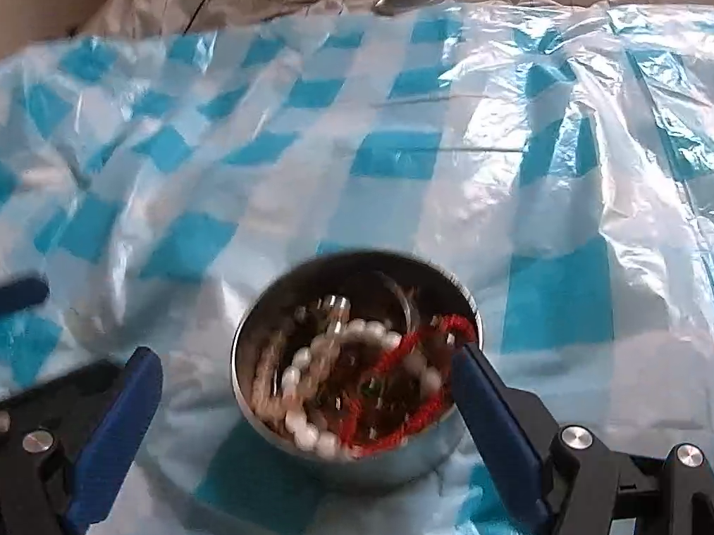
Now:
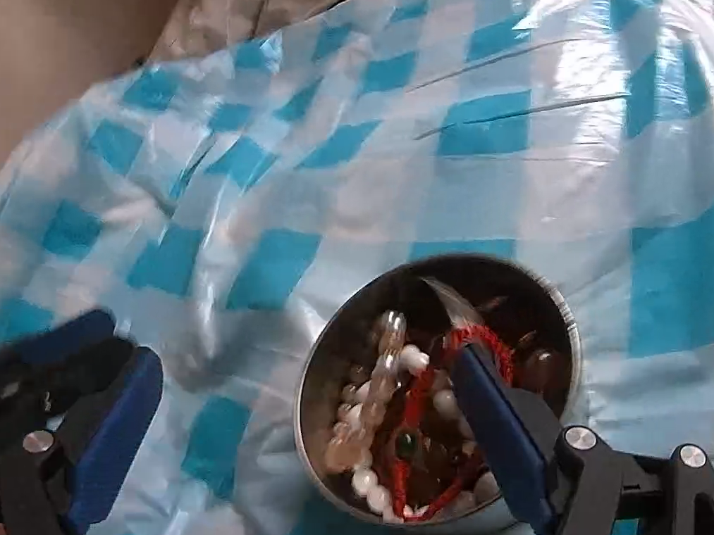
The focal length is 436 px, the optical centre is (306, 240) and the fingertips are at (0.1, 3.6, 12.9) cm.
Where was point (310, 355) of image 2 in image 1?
[241, 322]
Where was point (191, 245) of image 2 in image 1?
[107, 215]
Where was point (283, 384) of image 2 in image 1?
[192, 349]
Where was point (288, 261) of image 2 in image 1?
[205, 241]
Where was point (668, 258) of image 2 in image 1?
[540, 281]
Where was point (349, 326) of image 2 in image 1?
[276, 299]
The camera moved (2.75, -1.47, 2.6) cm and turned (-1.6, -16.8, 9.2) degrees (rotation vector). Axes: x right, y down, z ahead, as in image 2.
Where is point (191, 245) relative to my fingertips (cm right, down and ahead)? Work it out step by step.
Match in image 1: (107, 215)
Lens distortion: too large to triangulate
Depth by eye: about 32.9 cm
Right of the camera: about -8.9 cm
Down from the camera: about 0.4 cm
From the fingertips = (right, down, depth) - fingertips = (-8.9, 0.4, 32.9) - (0.1, 3.6, 12.9) = (-9.0, -3.2, 20.0) cm
Between the fingers? no
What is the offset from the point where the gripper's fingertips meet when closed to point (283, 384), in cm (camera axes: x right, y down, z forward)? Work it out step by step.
Match in image 1: (192, 349)
Lens distortion: small
Corrected for the turn = (192, 349) rotated by (1.6, 16.8, -9.2) degrees = (339, 340)
Disparity in x = 339 - 283 = 56 px
Pixels from centre = 339 - 306 = 33 px
Depth = (focal length * move right - pixels from centre * move ahead) / disparity = (436 * 2.75 - 33 * 2.6) / 56 = (1199 - 85.8) / 56 = 1113.2 / 56 = 19.9 cm
Right of the camera: about -1.1 cm
Down from the camera: about 6.8 cm
From the fingertips = (right, down, depth) - fingertips = (-1.1, 6.8, 19.9) - (0.1, 3.6, 12.9) = (-1.2, 3.2, 7.0) cm
Between the fingers? no
